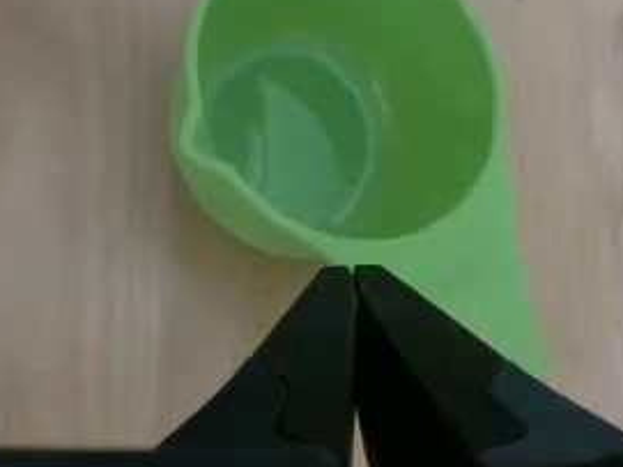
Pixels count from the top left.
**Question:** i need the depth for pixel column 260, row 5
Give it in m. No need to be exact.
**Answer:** 0.18 m.

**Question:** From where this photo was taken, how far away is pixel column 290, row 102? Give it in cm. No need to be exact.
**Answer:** 20 cm.

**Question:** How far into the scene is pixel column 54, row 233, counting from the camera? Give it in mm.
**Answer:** 177 mm.

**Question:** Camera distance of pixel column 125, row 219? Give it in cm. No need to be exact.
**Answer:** 18 cm.

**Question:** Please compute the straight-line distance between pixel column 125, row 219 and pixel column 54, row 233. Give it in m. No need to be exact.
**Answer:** 0.02 m.

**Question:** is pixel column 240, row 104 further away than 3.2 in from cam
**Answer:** Yes.

